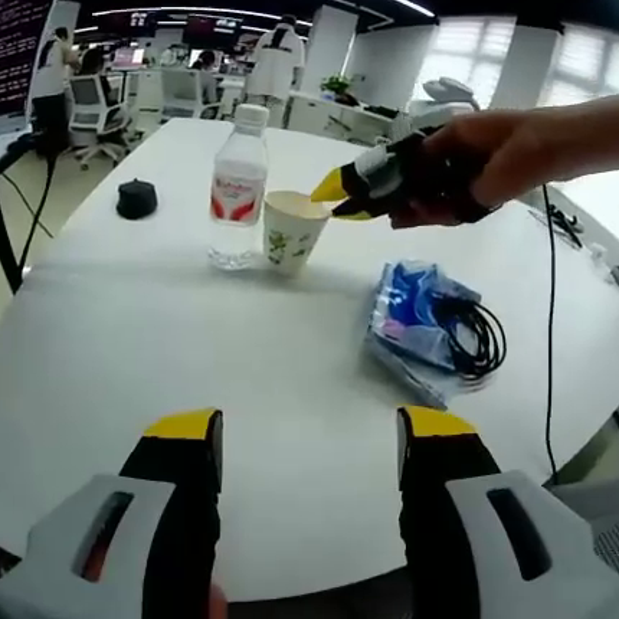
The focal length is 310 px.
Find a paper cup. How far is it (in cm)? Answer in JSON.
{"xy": [294, 220], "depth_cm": 30.4}
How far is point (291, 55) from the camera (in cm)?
216.7
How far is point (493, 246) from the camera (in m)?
0.64
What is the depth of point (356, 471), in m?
0.19
